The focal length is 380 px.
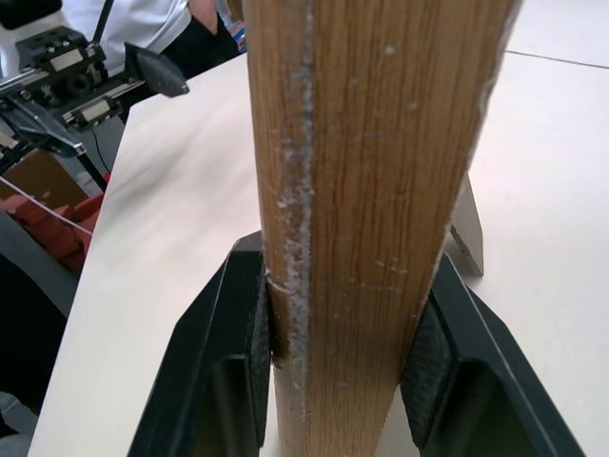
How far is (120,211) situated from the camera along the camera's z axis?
344mm

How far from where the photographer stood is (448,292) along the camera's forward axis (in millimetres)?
66

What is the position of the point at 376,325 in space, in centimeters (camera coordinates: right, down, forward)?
(1.3, 1.6, 6.3)

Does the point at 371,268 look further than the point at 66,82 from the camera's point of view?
No

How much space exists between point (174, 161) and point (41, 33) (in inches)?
6.54

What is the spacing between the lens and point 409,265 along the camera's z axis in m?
0.058

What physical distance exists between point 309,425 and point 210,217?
0.684 feet

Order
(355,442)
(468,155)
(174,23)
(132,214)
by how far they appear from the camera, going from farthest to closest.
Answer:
(174,23) → (132,214) → (355,442) → (468,155)

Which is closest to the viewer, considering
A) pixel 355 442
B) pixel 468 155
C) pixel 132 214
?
pixel 468 155

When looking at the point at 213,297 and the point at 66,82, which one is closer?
the point at 213,297

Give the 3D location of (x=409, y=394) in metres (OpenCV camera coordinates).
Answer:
(0.021, 0.031, 0.070)

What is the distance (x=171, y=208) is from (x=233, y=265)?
258mm

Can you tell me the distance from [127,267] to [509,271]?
0.779 feet

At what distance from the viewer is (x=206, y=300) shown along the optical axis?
0.064 meters

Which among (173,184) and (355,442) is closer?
(355,442)

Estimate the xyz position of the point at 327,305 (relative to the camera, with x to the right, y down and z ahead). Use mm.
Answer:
(5, 12, 61)

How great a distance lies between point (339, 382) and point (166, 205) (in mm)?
278

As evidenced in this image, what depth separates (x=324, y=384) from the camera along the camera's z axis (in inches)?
2.85

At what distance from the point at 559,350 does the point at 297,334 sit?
0.111 m

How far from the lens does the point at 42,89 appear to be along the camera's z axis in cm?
23.4

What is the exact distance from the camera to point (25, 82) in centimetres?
23.0

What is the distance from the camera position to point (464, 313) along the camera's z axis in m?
0.062

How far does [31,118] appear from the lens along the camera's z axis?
0.751 ft
